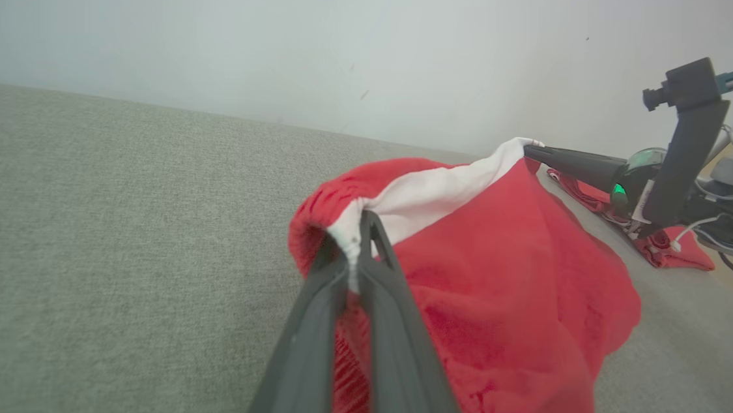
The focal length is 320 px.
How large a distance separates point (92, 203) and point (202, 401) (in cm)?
12.3

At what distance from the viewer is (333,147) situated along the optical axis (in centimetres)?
31.9

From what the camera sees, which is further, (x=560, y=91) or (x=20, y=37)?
(x=560, y=91)

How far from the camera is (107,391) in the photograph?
0.344 feet

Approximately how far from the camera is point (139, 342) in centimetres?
12.0

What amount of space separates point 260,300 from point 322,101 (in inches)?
15.29

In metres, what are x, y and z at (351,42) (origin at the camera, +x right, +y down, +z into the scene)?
(-0.021, -0.230, 0.445)

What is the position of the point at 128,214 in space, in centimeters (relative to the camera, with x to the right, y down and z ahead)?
(-13.0, 0.5, 16.3)

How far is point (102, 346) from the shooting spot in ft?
0.37

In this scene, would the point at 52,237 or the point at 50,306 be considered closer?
the point at 50,306

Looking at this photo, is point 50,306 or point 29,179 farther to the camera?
point 29,179

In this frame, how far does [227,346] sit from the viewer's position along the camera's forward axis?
0.13 m

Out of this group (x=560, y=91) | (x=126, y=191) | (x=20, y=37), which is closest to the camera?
(x=126, y=191)

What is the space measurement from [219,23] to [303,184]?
0.912ft

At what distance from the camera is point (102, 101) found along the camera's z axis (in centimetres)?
23.9

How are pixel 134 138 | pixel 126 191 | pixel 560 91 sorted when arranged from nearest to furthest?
pixel 126 191, pixel 134 138, pixel 560 91

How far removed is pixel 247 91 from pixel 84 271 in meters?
0.36

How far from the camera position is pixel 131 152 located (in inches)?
7.93

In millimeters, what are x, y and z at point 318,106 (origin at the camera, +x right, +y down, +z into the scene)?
(-74, -154, 486)

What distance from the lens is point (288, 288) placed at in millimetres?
167

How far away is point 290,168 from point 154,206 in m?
0.11

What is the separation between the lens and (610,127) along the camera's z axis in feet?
2.49

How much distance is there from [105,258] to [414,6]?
469mm
